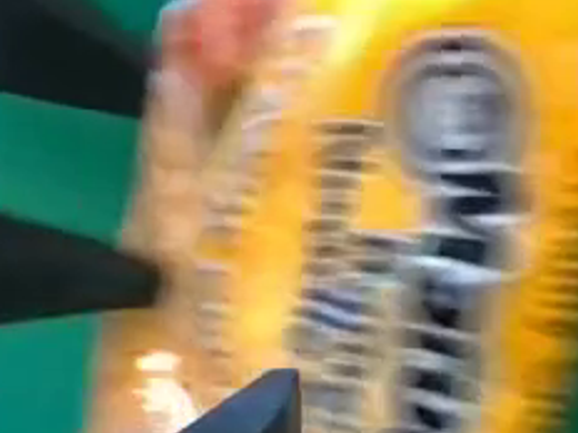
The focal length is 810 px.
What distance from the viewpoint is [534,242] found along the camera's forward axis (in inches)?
4.32

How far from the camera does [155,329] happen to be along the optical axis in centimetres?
18.0

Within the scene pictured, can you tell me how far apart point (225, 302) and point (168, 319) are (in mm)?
28

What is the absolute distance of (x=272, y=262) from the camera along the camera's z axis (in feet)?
0.47

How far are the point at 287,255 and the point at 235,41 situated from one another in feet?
0.14

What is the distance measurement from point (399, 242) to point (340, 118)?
23 mm

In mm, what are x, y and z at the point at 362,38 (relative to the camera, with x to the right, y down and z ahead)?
(12, -27, 127)

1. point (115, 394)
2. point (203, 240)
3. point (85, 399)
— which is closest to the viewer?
point (203, 240)

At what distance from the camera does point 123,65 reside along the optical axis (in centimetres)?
21.0

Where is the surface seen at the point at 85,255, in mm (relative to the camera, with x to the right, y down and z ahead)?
(-41, 8, 174)

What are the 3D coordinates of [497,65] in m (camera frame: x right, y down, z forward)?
(0.029, -0.021, 0.111)

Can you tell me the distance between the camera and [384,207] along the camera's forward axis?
12.5 centimetres

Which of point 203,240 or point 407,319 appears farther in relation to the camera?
point 203,240

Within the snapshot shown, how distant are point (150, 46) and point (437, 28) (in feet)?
0.37

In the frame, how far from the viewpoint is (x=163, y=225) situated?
0.18 meters

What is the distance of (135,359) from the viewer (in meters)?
0.18

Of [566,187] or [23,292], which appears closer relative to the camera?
[566,187]

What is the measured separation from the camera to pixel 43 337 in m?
0.24

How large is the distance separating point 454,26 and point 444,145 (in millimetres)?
17

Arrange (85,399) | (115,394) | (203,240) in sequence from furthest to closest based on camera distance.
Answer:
(85,399) → (115,394) → (203,240)

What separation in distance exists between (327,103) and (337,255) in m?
0.03

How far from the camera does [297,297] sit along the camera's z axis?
0.14 m

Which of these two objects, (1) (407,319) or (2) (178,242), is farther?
(2) (178,242)
